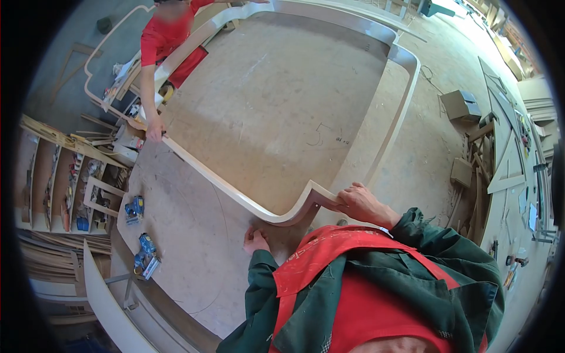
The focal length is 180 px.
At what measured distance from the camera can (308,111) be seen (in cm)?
69.8

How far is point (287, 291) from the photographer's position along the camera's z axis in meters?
0.270

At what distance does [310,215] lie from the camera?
0.626m

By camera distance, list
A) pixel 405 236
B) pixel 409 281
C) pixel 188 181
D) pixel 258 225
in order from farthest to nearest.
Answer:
pixel 188 181 → pixel 258 225 → pixel 405 236 → pixel 409 281

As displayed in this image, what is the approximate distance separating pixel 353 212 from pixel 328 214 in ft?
3.098

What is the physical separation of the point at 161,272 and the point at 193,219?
0.360 metres

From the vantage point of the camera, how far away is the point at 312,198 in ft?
2.091

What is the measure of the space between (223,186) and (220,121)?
0.355m

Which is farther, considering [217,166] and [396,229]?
[217,166]

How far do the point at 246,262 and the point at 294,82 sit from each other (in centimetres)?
79.3

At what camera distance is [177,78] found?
3.473 feet

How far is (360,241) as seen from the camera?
31.9 centimetres

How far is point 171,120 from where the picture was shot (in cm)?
78.4

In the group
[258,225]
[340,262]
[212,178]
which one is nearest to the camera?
[340,262]

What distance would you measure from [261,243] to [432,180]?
1.695m

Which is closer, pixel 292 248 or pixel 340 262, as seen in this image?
pixel 340 262

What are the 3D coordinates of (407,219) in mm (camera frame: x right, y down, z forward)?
(285, 85, 364)

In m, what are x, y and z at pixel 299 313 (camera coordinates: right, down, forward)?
(0.014, 0.171, 0.194)

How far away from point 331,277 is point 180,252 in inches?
27.86

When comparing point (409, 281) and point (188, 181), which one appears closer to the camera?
point (409, 281)

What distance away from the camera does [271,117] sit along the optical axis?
2.329ft

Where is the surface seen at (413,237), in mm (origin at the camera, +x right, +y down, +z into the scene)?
(290, 126, 336)

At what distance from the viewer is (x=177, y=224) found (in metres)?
0.681
